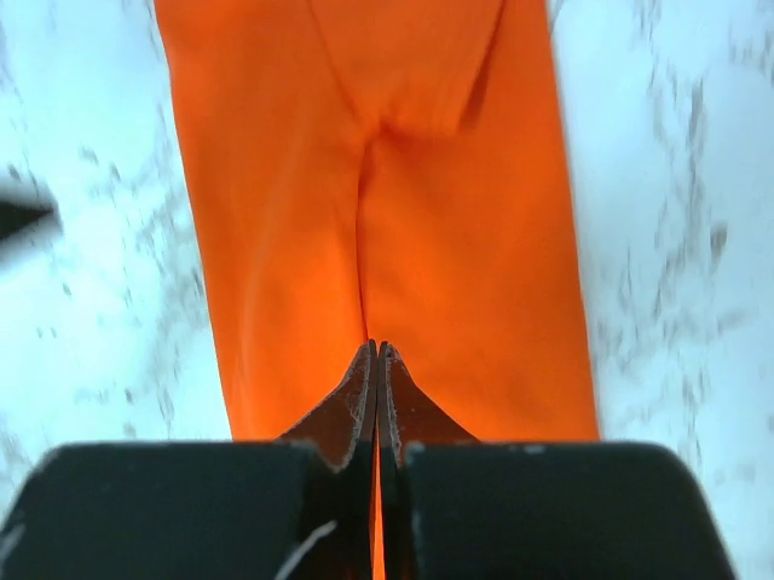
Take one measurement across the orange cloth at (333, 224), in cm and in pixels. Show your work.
Physical size ≈ 20.8 cm
Edge pixels: (199, 240), (570, 197)
Size in the image = √((570 - 199)² + (240 - 197)²) = 373 px
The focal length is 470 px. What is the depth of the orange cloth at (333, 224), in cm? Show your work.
Depth = focal length · physical size / size in the image = 470 · 20.8 / 373 = 26.2 cm
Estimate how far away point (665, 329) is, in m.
0.235
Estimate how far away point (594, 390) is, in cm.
24.9
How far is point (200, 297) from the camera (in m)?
0.294
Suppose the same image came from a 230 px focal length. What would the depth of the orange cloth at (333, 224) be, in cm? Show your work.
Depth = focal length · physical size / size in the image = 230 · 20.8 / 373 = 12.8 cm
